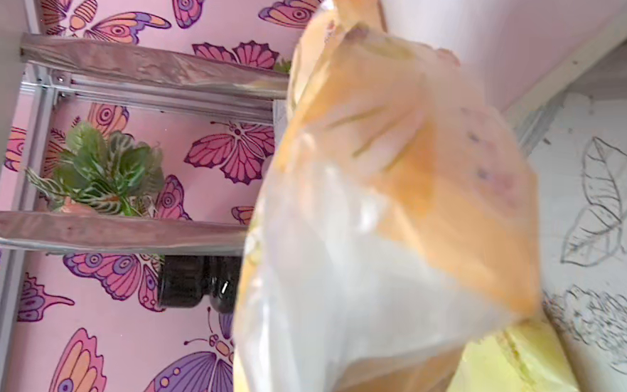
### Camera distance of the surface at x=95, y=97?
The camera is 820 mm from the surface at x=95, y=97.

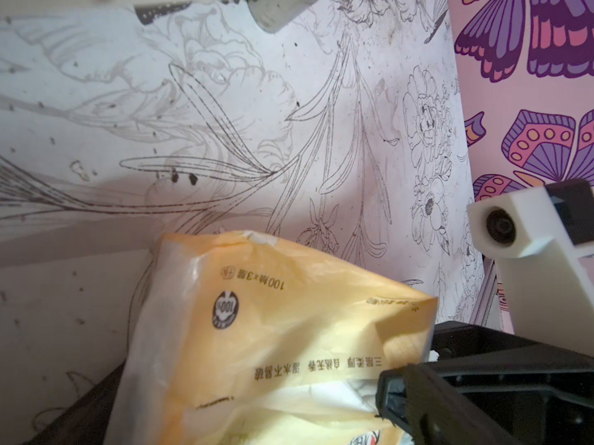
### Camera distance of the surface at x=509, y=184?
The camera is 431 mm from the surface at x=509, y=184.

